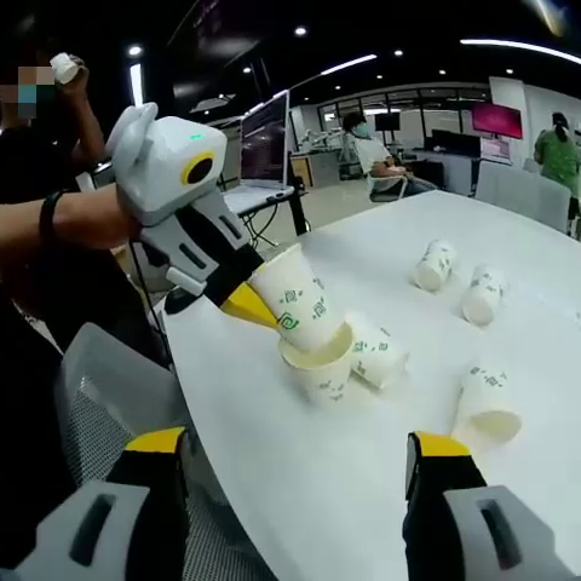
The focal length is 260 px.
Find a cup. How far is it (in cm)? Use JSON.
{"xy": [286, 281], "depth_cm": 19.7}
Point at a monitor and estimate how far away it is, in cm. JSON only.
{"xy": [264, 126], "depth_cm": 54.6}
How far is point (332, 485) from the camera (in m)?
0.207
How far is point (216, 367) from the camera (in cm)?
36.9
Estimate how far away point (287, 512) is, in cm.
19.0
